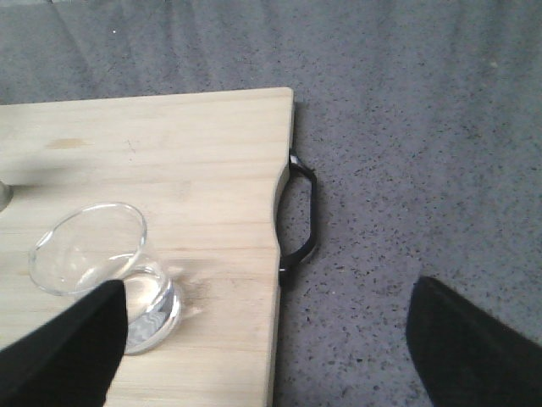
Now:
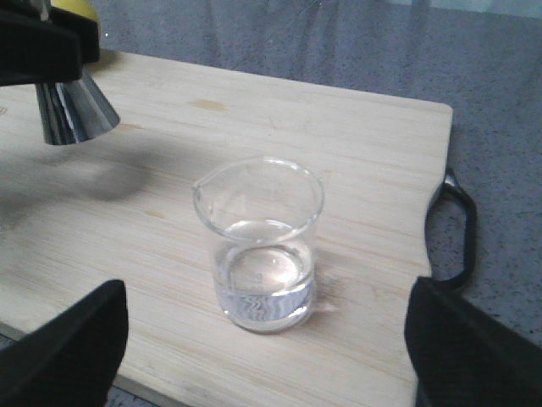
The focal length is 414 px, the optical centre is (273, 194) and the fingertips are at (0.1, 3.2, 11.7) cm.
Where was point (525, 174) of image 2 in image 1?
[360, 133]
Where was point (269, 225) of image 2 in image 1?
[113, 261]
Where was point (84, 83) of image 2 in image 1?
out of view
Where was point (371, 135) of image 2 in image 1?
[223, 135]
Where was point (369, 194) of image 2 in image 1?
[226, 194]
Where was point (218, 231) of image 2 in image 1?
[64, 294]
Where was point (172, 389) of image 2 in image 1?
out of view
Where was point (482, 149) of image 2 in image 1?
[324, 120]
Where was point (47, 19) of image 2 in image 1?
out of view
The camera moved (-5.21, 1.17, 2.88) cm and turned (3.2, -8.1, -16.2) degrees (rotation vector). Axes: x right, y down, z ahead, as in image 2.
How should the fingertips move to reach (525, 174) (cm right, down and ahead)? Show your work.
Same point in image 1: (360, 133)
Lens distortion: small
Without the rotation = (360, 133) rotated by (-3.2, 8.1, 16.2) degrees = (433, 190)
Shift in x = 433 - 525 = -92 px
Pixels from centre = 433 - 273 = 160 px
Depth = (focal length · move right - pixels from centre · move ahead) / shift = (414 · (-5.21) - 160 · 2.88) / (-92) = (-2156.94 - 460.8) / (-92) = -2617.74 / (-92) = 28.5 cm
Right of the camera ≈ 17.1 cm
Down from the camera ≈ -1.4 cm
From the fingertips = (right, down, depth) - fingertips = (17.1, -1.4, 28.5) - (0.1, 3.2, 11.7) = (17.0, -4.6, 16.8) cm
Between the fingers? no
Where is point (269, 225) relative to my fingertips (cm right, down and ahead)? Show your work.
Same point in image 1: (113, 261)
Lens distortion: small
Without the rotation = (113, 261) rotated by (-3.2, 8.1, 16.2) degrees = (161, 243)
Shift in x = 161 - 269 = -108 px
Pixels from centre = 161 - 273 = -112 px
Depth = (focal length · move right - pixels from centre · move ahead) / shift = (414 · (-5.21) - (-112) · 2.88) / (-108) = (-2156.94 - (-322.56)) / (-108) = -1834.38 / (-108) = 17.0 cm
Right of the camera = (x - centre x) · depth / focal length = (269 - 273) · 17.0 / 414 = -0.2 cm
Down from the camera = (y - centre y) · depth / focal length = (225 - 194) · 17.0 / 414 = 1.3 cm
From the fingertips = (right, down, depth) - fingertips = (-0.2, 1.3, 17.0) - (0.1, 3.2, 11.7) = (-0.3, -1.9, 5.3) cm
Between the fingers? no
